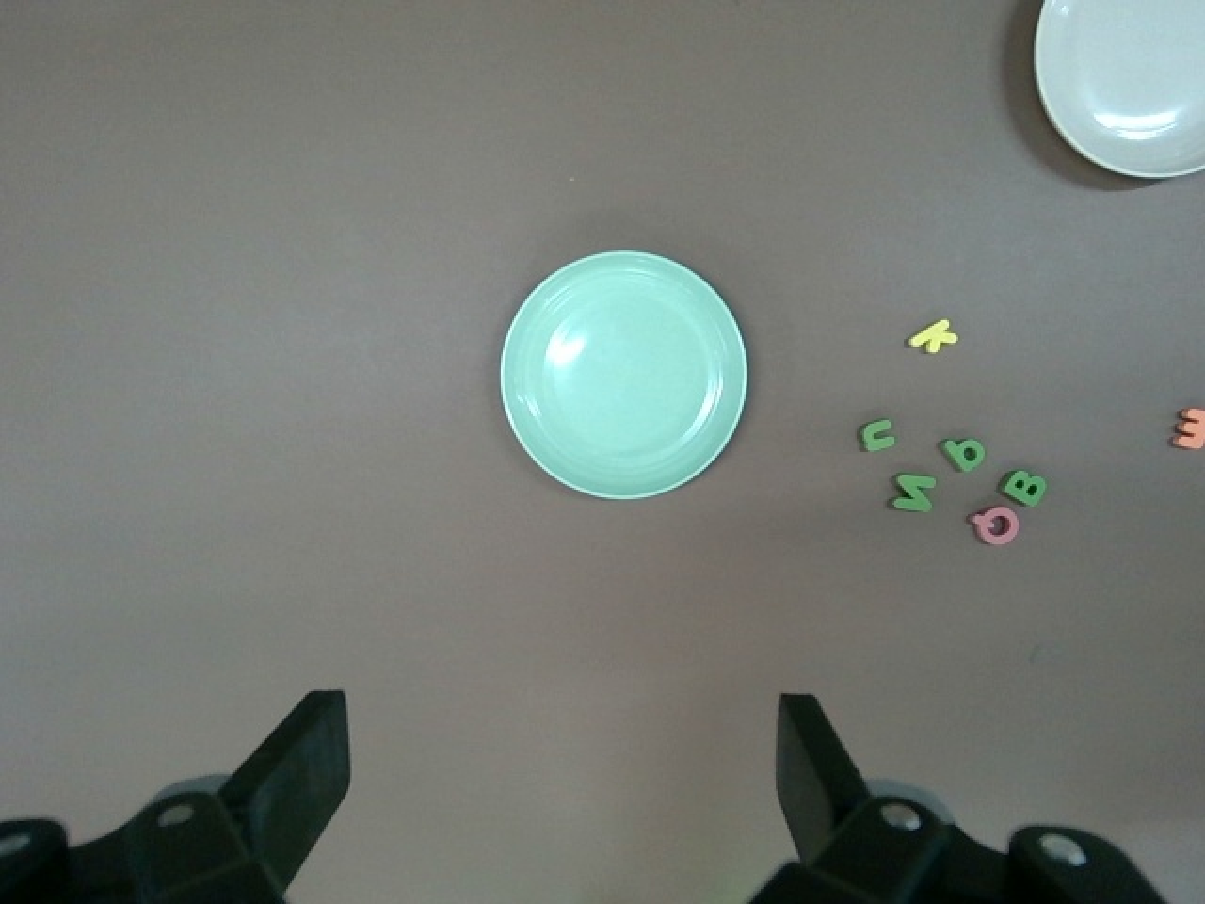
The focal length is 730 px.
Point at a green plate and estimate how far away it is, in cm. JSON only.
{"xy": [626, 371], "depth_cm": 61.3}
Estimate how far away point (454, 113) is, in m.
0.595
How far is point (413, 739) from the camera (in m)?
0.670
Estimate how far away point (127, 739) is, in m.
0.679
